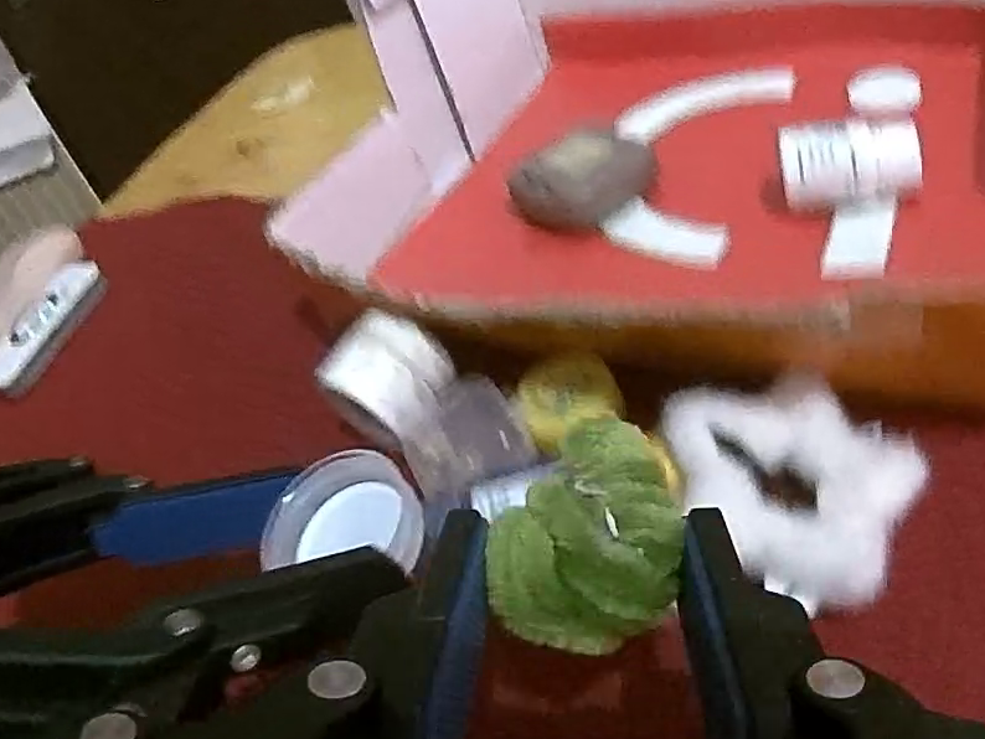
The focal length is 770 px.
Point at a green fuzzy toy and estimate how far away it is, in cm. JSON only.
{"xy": [586, 570], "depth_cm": 10.8}
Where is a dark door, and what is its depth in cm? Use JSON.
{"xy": [150, 60], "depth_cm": 126.0}
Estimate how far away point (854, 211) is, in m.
0.247
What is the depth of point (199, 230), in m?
0.402
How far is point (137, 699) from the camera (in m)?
0.097
